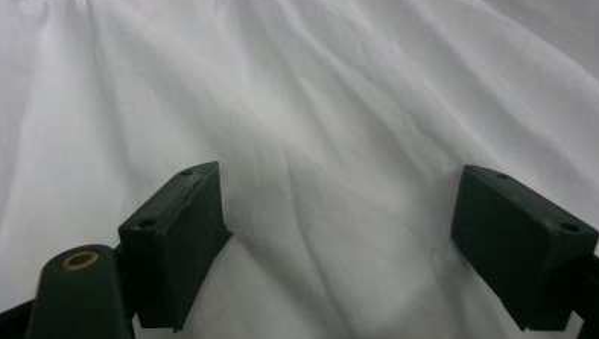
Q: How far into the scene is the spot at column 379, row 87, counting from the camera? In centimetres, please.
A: 13.6cm
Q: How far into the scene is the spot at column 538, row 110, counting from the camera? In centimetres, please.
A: 13.8cm
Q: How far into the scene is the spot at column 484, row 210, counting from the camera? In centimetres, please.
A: 8.7cm
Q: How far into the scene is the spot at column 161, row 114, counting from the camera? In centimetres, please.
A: 14.7cm
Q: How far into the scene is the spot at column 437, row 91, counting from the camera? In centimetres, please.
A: 13.6cm
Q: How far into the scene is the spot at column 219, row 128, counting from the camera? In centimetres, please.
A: 13.8cm
